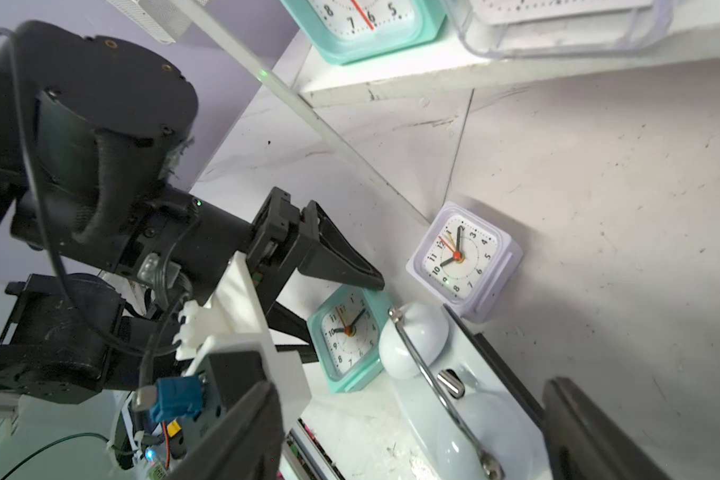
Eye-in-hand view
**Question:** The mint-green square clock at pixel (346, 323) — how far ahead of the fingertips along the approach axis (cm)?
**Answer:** ~14.2 cm

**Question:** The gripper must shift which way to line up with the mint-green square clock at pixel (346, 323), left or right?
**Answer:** left

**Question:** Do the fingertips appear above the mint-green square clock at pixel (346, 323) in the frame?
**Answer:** no

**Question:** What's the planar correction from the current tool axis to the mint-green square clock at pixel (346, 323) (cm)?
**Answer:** left: 5.0 cm / down: 11.7 cm

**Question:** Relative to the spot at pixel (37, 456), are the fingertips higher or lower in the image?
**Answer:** higher

